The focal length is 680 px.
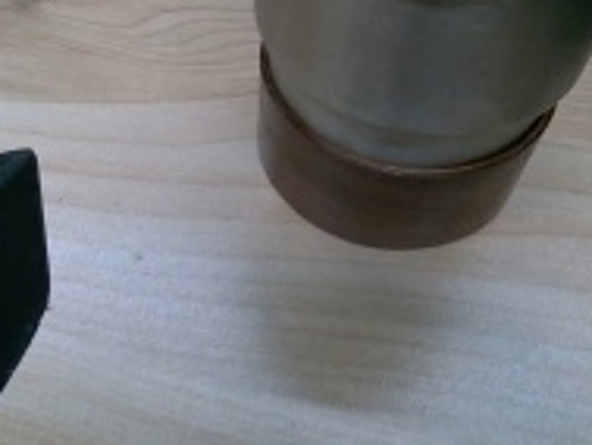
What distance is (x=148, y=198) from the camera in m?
0.170

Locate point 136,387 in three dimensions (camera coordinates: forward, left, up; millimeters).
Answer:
(146, 34, -35)

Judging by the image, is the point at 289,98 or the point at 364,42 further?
the point at 289,98

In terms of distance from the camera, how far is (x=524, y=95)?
121mm

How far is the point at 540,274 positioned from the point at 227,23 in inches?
4.56

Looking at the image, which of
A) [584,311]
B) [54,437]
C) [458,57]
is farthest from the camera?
[584,311]

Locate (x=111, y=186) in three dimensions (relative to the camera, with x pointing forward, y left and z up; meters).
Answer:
(0.172, 0.047, 0.009)

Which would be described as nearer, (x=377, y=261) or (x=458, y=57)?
(x=458, y=57)

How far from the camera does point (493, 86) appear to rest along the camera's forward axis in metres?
0.116

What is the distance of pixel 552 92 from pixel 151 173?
98 mm

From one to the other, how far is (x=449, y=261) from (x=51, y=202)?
0.099 metres

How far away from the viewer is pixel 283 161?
6.32 inches

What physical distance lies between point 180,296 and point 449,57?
0.082 m

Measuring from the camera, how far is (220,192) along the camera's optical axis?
17.2cm

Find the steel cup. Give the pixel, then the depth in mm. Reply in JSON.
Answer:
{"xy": [458, 7], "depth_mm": 100}

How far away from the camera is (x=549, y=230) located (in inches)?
6.77

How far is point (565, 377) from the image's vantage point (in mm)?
152

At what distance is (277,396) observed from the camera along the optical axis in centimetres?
14.6
